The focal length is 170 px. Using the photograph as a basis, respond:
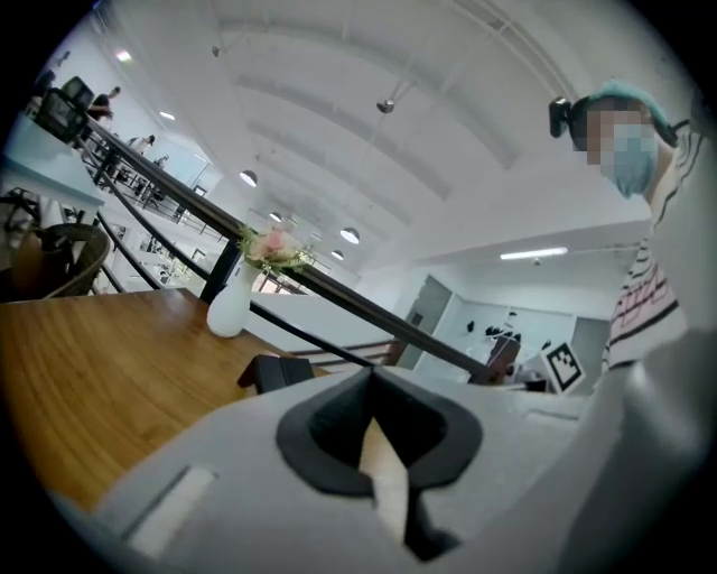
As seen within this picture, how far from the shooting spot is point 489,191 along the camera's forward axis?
2044 millimetres

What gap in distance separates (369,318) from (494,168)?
3044 millimetres

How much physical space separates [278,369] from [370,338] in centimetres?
237.7

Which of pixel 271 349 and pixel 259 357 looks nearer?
pixel 259 357

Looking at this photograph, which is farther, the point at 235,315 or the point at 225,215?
the point at 225,215

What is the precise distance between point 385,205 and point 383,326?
3.954m

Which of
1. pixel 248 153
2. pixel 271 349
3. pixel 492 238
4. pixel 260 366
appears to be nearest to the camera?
pixel 260 366

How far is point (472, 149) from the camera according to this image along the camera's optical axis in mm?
1874

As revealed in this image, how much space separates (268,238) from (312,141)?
442.9 cm

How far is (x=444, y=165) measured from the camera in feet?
7.894

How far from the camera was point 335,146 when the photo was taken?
3.094 metres

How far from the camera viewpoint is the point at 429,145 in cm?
221.5

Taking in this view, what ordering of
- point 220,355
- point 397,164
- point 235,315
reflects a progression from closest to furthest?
point 220,355 < point 235,315 < point 397,164

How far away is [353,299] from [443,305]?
413.1 centimetres

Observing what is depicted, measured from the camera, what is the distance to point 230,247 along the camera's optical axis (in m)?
0.548

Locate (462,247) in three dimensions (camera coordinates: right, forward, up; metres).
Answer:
(1.505, 2.335, 0.599)

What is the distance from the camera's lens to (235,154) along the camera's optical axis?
322.0cm

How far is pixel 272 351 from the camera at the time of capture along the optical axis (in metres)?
0.484

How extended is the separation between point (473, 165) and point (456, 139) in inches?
19.43

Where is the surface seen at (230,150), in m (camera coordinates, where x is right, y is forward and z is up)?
(-3.477, 3.010, 3.551)

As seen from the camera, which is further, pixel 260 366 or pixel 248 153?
pixel 248 153

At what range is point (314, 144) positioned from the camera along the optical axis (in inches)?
126.71

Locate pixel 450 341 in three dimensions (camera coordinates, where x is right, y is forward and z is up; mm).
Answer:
(2294, 4036, -1443)
